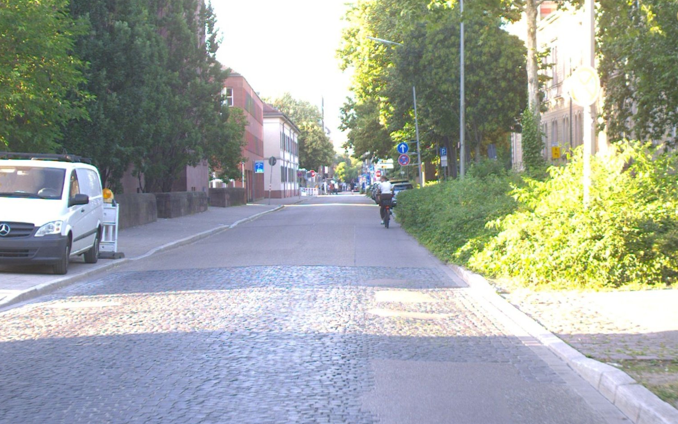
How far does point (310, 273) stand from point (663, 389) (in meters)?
14.1

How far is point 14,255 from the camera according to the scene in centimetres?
2485

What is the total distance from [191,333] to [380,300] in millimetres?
4714

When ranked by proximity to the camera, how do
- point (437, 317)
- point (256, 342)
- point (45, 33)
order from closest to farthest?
1. point (256, 342)
2. point (437, 317)
3. point (45, 33)

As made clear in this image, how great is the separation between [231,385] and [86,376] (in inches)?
49.0

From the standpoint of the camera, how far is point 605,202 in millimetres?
20583

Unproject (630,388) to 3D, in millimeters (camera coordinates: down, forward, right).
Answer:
(1158, 10143, 1925)

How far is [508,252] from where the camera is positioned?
23.3 m

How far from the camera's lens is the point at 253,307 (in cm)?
1741

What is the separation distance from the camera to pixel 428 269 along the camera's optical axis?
25714 millimetres

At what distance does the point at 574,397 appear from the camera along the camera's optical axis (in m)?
10.4

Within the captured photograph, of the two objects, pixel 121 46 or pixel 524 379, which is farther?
pixel 121 46

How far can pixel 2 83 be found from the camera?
27.9 meters

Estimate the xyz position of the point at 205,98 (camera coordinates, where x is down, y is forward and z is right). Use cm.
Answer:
(-481, 6572, -573)

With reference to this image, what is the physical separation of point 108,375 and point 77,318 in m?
5.52

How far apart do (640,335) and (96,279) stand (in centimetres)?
1207

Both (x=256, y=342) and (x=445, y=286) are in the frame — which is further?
(x=445, y=286)

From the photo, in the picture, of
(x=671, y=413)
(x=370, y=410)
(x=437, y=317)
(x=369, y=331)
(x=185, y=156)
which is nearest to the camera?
(x=671, y=413)

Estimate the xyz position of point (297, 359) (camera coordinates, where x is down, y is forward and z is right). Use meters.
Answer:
(1.19, 12.51, -0.34)

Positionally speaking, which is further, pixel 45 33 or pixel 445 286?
pixel 45 33

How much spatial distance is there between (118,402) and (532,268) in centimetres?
1219

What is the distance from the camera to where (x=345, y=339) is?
552 inches

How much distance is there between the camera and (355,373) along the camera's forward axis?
1143 cm
